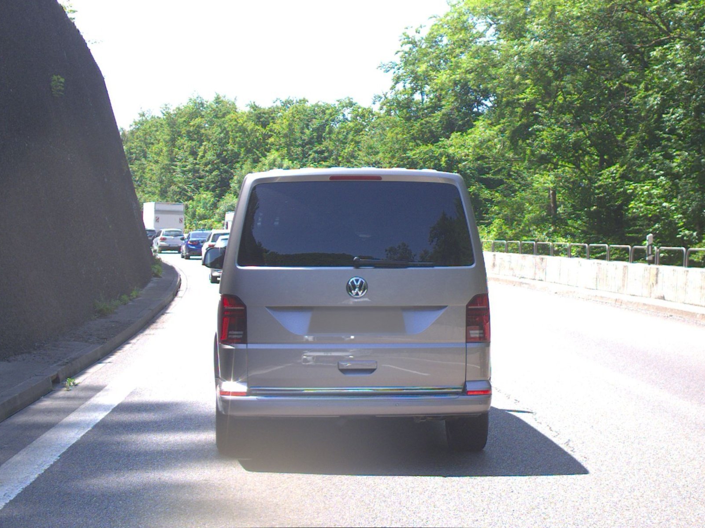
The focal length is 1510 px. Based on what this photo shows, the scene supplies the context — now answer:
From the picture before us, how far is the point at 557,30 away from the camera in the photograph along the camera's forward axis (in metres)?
54.6

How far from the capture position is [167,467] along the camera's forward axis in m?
9.92

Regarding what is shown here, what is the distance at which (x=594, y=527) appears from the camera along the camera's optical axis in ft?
26.3

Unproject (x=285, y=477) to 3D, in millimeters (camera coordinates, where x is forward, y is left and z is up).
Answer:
(9641, 429, -1356)

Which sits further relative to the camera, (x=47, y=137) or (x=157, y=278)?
(x=157, y=278)

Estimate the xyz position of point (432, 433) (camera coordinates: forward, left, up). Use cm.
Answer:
(959, -51, -107)

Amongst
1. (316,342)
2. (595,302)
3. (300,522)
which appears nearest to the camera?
(300,522)

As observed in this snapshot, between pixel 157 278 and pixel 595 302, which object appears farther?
pixel 157 278

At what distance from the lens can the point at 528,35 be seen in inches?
2203

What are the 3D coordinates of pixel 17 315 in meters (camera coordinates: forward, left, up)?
(16.92, 3.76, -0.57)

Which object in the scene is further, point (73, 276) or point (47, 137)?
point (47, 137)

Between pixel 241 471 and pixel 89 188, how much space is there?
1730 centimetres

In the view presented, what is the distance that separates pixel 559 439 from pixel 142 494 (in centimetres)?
362

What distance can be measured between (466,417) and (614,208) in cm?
5246

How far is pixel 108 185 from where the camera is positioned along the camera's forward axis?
1192 inches

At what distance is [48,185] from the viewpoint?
858 inches

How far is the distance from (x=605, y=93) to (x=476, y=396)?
5047 centimetres

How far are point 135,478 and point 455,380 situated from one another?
6.94 ft

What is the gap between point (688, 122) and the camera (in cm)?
4349

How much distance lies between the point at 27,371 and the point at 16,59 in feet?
25.8

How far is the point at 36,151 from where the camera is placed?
21637 mm

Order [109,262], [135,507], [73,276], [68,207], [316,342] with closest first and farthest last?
[135,507], [316,342], [73,276], [68,207], [109,262]

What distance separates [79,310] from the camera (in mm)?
21238
